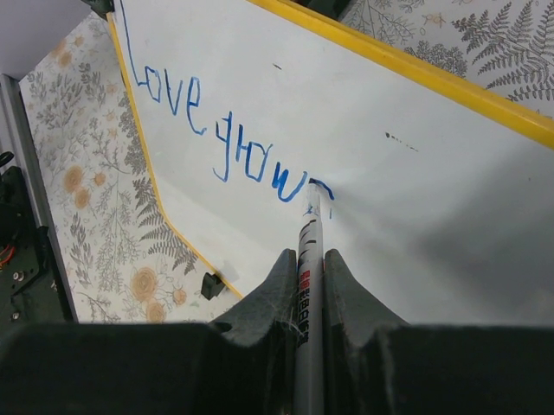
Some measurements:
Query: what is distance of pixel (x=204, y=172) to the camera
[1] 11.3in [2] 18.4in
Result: [1] 11.3in
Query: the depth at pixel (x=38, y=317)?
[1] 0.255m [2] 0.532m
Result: [2] 0.532m
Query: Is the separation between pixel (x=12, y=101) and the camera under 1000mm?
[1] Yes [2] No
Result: [1] Yes
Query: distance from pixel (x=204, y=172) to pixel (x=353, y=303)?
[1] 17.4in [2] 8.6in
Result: [2] 8.6in
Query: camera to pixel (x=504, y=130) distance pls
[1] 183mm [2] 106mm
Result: [2] 106mm
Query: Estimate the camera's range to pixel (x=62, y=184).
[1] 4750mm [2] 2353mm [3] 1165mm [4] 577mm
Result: [4] 577mm
